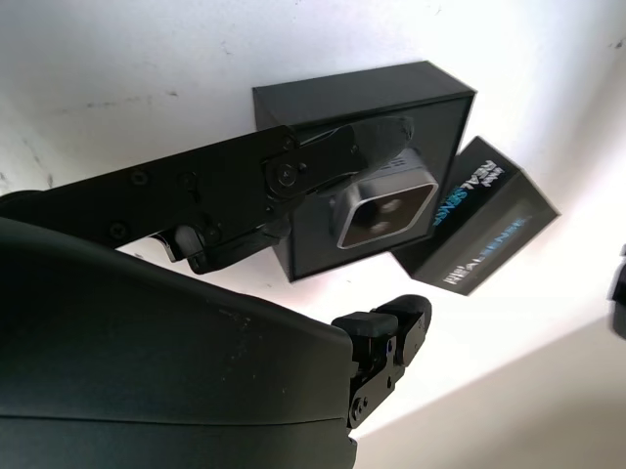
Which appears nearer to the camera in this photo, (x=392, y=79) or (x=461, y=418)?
(x=392, y=79)

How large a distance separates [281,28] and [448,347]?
1.575 ft

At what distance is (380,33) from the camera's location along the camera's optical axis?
0.168 m

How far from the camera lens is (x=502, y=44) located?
0.653ft

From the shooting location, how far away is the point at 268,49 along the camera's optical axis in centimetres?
15.3

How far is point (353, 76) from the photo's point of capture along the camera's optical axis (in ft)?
0.555

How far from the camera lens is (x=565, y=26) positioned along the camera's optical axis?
0.209m

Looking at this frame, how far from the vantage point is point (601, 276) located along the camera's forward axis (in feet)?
1.953

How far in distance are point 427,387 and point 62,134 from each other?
0.634m

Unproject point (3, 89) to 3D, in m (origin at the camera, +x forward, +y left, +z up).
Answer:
(0.126, 0.105, 0.048)

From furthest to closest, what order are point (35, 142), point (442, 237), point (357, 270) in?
point (357, 270) > point (442, 237) > point (35, 142)

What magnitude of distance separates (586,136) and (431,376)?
0.424 m

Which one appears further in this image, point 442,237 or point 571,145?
point 571,145

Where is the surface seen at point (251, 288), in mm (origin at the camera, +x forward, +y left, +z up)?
(249, 45, -35)

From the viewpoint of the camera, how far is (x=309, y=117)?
13.9 centimetres

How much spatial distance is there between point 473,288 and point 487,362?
1.540ft

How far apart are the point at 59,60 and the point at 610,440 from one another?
127.6cm

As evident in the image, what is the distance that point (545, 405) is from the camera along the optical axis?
0.982m

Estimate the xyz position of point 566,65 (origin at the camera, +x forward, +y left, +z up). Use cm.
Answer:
(22.9, -14.8, 10.2)

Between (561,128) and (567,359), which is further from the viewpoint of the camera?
(567,359)

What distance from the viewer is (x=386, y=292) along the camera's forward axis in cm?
33.2

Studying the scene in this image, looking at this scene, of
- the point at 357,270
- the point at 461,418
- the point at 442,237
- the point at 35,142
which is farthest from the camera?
the point at 461,418

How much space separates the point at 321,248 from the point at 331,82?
0.248ft
